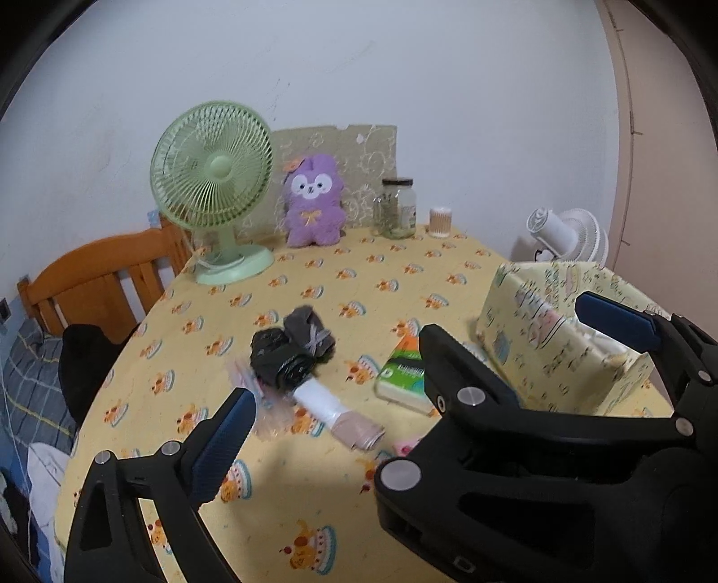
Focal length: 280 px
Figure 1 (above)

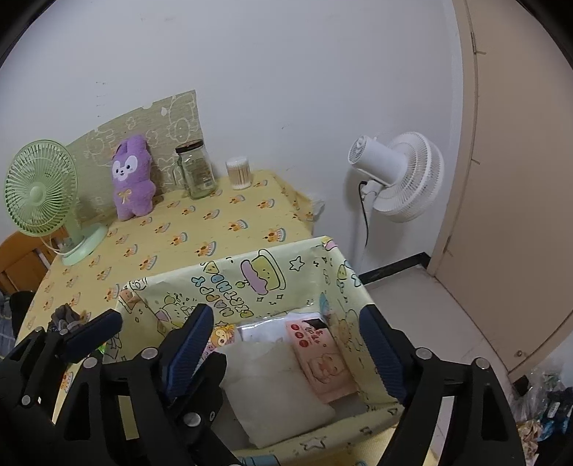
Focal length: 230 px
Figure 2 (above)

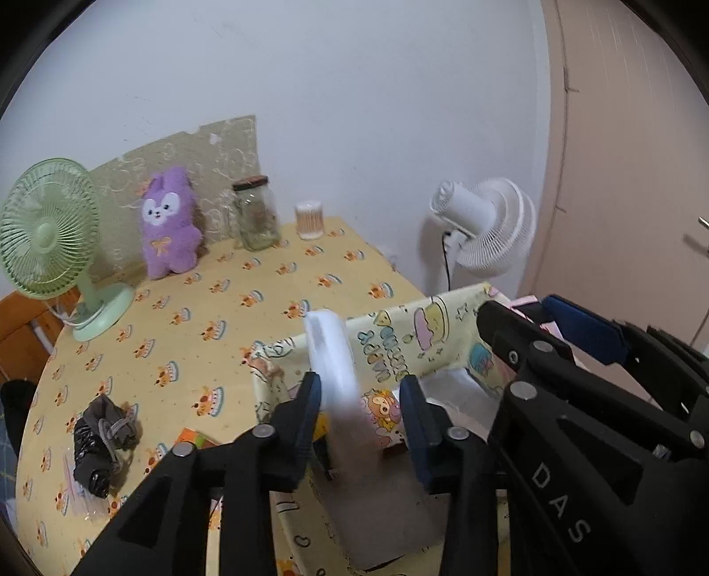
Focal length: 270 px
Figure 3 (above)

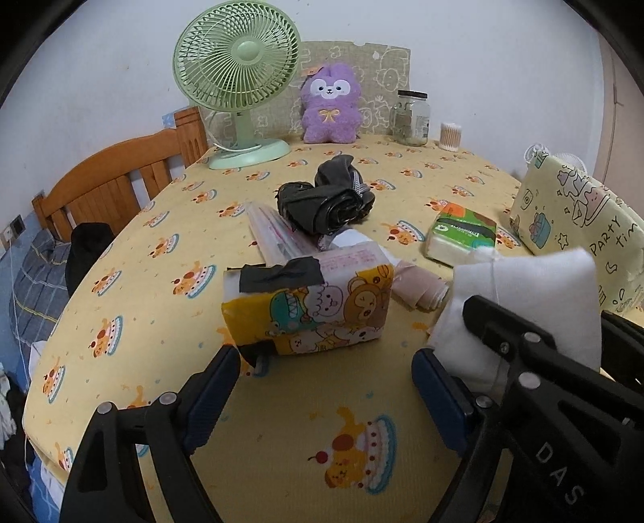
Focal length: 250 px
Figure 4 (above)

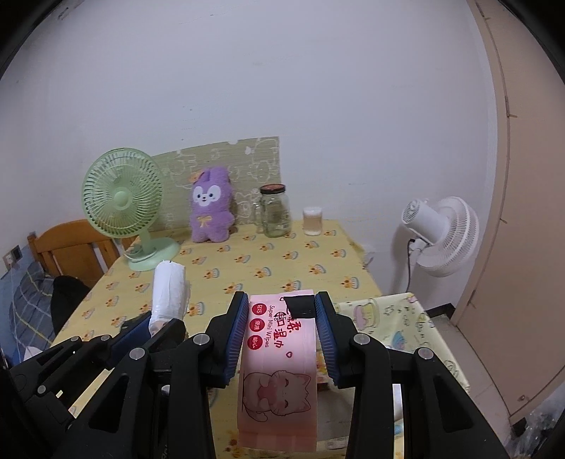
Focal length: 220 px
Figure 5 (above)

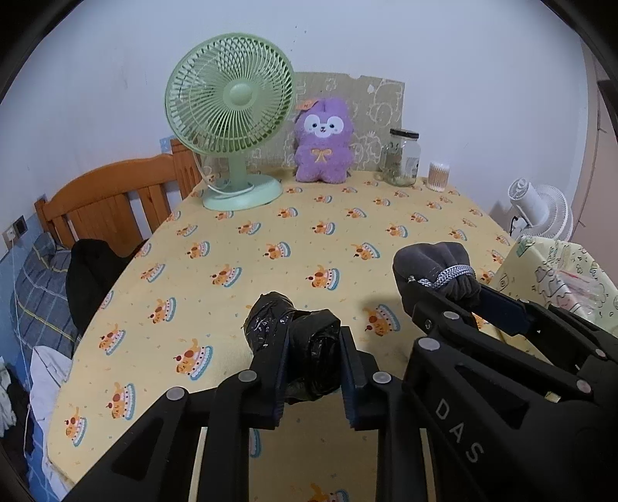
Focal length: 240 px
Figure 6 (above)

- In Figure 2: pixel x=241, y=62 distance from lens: 480 mm.
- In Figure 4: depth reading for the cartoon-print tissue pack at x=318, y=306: 97 mm.
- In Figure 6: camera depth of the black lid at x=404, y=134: 455 mm.
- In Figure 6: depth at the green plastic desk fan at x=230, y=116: 284 mm.
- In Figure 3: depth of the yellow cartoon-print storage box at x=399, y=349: 205 mm.
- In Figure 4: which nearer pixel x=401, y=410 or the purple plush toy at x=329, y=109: Pixel x=401, y=410.
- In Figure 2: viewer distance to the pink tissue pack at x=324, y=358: 176 mm.
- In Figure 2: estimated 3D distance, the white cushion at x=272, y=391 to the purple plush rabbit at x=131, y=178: 576 mm.
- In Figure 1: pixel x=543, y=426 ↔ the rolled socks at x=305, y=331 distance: 230 mm.
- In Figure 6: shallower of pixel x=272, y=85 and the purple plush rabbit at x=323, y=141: Pixel x=272, y=85.
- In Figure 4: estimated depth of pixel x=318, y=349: 122 mm.
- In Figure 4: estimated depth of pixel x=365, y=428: 97 mm.
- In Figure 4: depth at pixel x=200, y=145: 532 mm.
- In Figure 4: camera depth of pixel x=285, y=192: 201 mm.
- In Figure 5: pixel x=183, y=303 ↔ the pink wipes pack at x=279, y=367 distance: 96 mm.
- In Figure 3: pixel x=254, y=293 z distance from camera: 394 mm.
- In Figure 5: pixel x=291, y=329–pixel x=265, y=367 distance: 25 mm.
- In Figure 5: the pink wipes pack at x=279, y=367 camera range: 98 mm.
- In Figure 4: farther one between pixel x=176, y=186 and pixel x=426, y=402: Pixel x=176, y=186.
